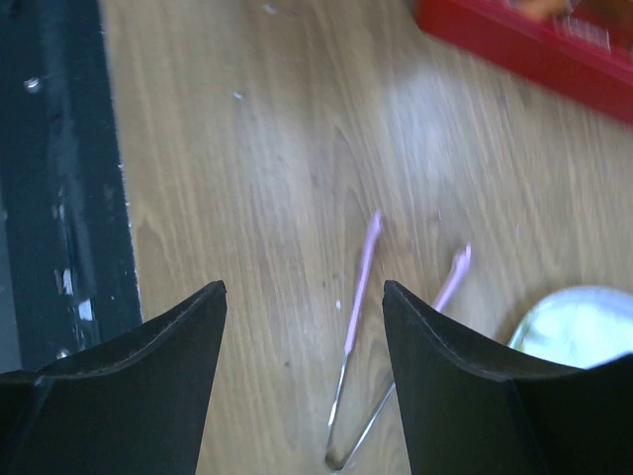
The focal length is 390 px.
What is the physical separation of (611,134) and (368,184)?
161mm

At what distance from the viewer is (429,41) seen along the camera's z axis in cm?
27.5

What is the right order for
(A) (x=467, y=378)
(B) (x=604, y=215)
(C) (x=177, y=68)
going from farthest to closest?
1. (C) (x=177, y=68)
2. (B) (x=604, y=215)
3. (A) (x=467, y=378)

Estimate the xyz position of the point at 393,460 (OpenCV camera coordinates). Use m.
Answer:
(0.052, 0.155, 0.271)

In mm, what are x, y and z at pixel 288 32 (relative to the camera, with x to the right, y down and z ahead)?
(-24, -160, 297)

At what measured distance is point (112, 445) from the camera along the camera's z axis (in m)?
0.07

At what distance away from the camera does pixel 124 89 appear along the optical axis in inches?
12.79

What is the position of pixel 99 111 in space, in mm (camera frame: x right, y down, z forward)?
(-188, -109, 328)

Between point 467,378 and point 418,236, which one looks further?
point 418,236

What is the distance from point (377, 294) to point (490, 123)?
0.14 m

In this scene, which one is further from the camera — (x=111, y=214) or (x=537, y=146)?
(x=111, y=214)

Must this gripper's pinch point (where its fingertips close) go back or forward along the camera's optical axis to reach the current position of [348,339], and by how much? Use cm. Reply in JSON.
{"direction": "forward", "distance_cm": 12.9}

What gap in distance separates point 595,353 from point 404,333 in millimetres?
201

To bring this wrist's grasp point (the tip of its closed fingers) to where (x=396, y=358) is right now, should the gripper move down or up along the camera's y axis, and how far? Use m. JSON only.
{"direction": "down", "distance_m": 0.020}

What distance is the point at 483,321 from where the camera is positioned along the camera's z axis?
262 millimetres

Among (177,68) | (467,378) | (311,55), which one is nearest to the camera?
(467,378)

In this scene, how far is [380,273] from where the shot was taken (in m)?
0.28

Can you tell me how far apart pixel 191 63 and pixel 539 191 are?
0.28 m

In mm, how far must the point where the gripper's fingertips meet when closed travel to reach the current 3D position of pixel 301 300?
141

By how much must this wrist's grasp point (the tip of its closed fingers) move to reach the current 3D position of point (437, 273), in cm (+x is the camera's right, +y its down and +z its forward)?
(8.8, 0.4, 12.0)

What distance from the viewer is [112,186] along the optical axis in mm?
324

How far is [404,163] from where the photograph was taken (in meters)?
0.28

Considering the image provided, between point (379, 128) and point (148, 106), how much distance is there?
19.1cm

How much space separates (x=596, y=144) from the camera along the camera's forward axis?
9.90 inches

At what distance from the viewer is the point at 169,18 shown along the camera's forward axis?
0.32 metres

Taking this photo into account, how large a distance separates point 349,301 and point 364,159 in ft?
0.34

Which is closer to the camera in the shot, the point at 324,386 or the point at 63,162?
the point at 324,386
